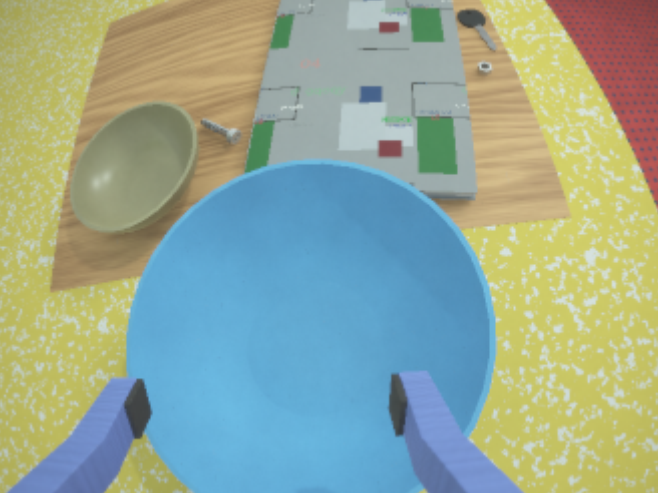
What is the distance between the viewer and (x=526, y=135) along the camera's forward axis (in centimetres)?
27.2

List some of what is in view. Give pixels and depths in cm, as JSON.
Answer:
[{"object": "bowl", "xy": [305, 339], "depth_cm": 24.0}, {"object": "book", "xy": [368, 85], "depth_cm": 29.5}, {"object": "bolt", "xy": [219, 129], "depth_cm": 30.3}]

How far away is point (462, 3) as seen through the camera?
33.1 cm

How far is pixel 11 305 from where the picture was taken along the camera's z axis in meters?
0.29

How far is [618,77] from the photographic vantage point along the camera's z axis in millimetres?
992

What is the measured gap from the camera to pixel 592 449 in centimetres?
19.4

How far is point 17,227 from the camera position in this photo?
0.32 m

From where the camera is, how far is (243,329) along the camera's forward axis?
0.25 metres

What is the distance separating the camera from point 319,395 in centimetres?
22.7
